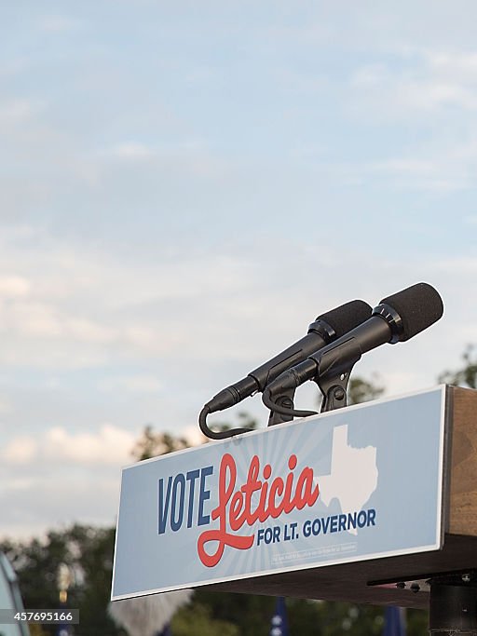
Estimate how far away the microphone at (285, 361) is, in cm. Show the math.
Opposite edges: (205, 437), (359, 299)
Physical span across the view ≈ 23.6 cm
Apparent span = √((359 − 205)² + (437 − 299)²) = 207 px
Focal length ≈ 3720 px
Distance from the camera = focal length × physical span / apparent span = 3720 × 23.6 / 207 = 424.1 cm
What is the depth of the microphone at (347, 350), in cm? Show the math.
Opposite edges: (277, 413), (439, 295)
Physical span across the view ≈ 22.9 cm
Apparent span = √((439 − 277)² + (413 − 295)²) = 200 px
Distance from the camera = focal length × physical span / apparent span = 3720 × 22.9 / 200 = 425.9 cm
